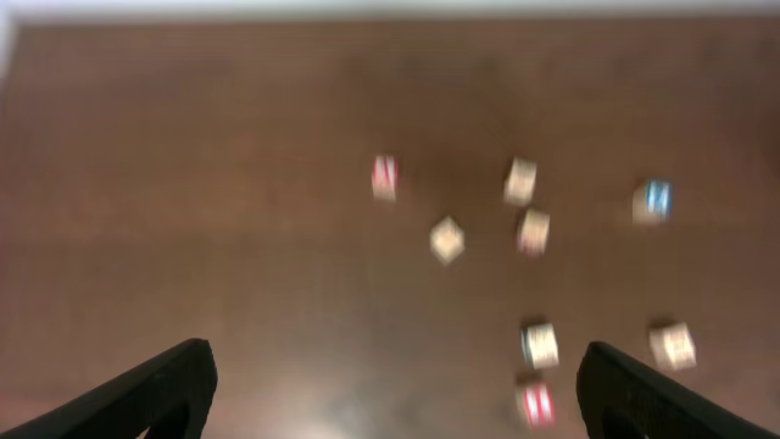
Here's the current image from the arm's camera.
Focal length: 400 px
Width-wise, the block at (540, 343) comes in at 0.037m.
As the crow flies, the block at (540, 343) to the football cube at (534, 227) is 0.142m.
